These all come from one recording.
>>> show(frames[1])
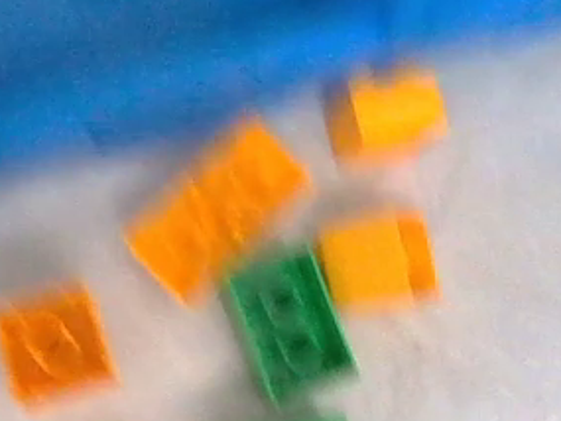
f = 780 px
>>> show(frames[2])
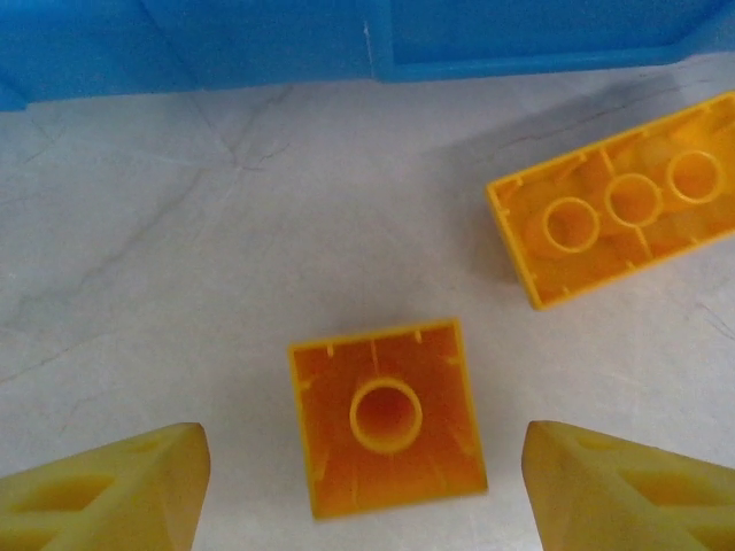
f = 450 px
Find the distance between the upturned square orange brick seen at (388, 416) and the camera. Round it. 9 centimetres
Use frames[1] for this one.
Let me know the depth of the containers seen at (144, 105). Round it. 24 centimetres
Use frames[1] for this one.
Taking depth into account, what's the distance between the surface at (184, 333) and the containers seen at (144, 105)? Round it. 9 centimetres
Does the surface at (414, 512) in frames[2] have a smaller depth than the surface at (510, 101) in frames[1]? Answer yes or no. yes
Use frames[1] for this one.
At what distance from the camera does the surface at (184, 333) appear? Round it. 28 centimetres
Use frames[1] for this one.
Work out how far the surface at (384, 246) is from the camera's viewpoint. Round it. 27 centimetres
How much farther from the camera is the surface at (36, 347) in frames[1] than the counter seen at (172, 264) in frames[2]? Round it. 10 centimetres
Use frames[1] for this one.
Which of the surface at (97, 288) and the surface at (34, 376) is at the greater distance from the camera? the surface at (97, 288)
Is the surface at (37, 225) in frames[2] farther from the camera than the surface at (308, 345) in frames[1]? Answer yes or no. no
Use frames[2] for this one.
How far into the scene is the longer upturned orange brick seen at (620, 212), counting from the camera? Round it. 11 centimetres
